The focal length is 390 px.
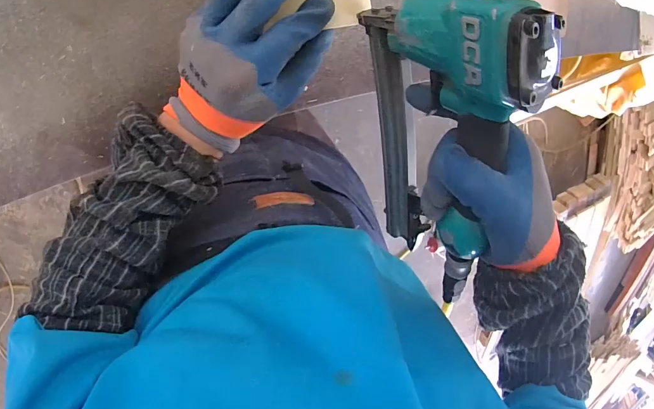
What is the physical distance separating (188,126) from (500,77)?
0.780 feet

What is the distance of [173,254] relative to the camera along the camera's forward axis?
34.3 cm

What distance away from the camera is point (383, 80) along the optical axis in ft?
0.963

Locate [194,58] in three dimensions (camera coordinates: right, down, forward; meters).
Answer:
(-0.096, -0.110, 0.265)

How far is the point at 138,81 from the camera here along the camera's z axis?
1.398 feet

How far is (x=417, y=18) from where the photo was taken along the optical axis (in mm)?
215

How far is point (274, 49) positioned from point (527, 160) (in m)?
0.190

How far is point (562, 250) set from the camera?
0.251 meters

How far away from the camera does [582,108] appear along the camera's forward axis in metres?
1.483

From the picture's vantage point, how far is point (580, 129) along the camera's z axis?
194.8 centimetres

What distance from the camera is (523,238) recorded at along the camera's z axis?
235mm

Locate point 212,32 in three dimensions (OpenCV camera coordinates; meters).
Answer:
(-0.077, -0.124, 0.250)

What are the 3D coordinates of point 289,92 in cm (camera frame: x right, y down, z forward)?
(-2.8, -8.9, 30.0)

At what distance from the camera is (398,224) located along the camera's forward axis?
1.224 feet

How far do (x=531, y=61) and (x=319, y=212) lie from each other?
0.875 ft
